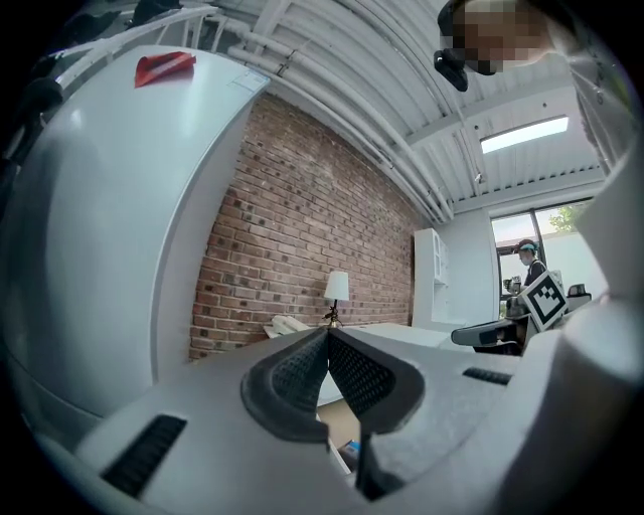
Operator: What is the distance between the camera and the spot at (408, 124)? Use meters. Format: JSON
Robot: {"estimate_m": 1.285}
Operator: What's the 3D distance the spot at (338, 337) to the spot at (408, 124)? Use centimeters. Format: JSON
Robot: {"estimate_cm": 219.3}
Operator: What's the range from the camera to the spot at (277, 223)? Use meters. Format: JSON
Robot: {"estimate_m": 0.870}
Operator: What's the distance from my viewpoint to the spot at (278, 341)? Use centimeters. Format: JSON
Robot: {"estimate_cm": 8.7}
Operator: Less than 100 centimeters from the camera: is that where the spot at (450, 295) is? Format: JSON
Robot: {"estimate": false}
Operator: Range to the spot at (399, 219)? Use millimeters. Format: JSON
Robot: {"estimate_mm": 1782}
